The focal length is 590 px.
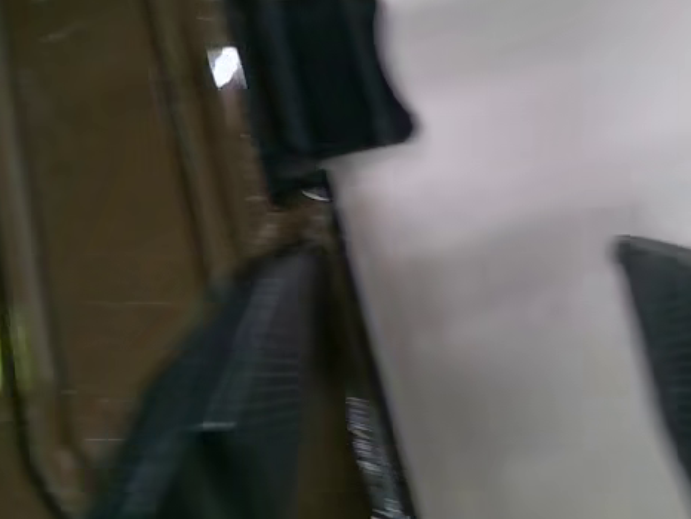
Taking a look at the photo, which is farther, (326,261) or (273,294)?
(326,261)

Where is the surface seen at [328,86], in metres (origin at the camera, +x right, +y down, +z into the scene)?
(-0.003, -0.034, 0.113)

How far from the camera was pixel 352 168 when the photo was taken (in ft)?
0.368

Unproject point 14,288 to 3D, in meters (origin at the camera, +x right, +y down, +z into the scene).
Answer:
(-0.055, 0.005, 0.101)

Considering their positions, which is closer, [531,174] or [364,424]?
[364,424]

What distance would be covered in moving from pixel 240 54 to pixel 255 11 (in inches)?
0.43

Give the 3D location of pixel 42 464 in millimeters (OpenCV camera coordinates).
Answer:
(-46, 31, 93)

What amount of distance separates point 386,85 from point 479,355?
0.181ft

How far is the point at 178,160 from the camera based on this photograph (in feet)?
0.354

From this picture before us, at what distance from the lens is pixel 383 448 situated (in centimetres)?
9.1

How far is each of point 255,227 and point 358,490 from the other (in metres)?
0.046

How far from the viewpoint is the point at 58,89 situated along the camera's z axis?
11.1cm

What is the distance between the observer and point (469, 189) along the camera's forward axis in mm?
114

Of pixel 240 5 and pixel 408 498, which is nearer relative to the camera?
pixel 408 498

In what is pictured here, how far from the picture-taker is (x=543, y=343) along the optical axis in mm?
104

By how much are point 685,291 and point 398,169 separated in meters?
0.056

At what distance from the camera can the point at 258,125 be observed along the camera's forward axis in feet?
0.347

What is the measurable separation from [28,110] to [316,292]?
65 millimetres

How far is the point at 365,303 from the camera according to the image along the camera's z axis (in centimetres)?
10.9

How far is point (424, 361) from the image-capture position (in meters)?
0.106

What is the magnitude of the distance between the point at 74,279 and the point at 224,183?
0.030 metres
